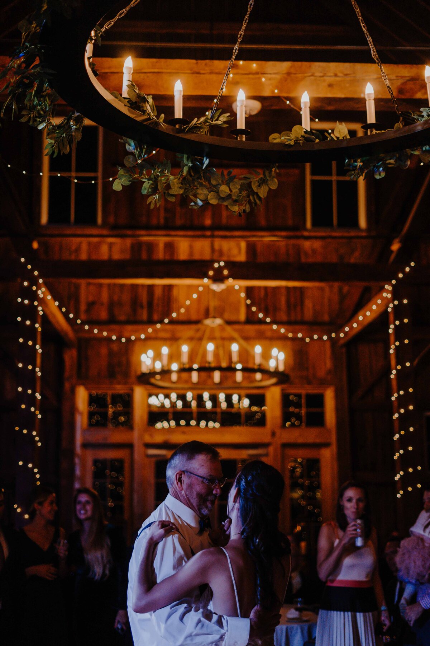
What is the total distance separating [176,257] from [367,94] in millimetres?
7672

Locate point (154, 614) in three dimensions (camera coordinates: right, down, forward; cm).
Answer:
(-19, 92, 219)

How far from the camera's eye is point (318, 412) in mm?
10750

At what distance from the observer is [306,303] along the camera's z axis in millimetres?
10508

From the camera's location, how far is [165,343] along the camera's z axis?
34.6 feet

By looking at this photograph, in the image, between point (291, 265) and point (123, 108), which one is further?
point (291, 265)

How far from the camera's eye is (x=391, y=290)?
8.31 metres

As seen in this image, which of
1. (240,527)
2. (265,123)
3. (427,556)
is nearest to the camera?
(240,527)

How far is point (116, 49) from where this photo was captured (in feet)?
17.0

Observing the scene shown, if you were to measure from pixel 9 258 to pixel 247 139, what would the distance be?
12.1 feet

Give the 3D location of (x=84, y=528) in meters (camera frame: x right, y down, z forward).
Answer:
(-0.94, 1.48, 4.99)

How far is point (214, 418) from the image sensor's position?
10.7 m

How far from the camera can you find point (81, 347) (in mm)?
10586

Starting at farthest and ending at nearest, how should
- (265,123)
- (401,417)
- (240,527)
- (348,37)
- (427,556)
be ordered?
(265,123) → (401,417) → (348,37) → (427,556) → (240,527)

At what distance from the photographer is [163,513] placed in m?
2.28

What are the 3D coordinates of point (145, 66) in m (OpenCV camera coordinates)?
(-0.50, -1.86, 5.03)

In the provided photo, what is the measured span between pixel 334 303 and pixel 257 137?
2.73m

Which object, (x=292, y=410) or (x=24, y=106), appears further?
(x=292, y=410)

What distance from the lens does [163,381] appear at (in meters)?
8.28

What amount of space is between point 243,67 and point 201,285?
4.52 metres

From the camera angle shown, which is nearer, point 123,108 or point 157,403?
point 123,108

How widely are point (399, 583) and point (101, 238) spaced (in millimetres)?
6672

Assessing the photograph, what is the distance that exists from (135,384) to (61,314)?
1.78 metres
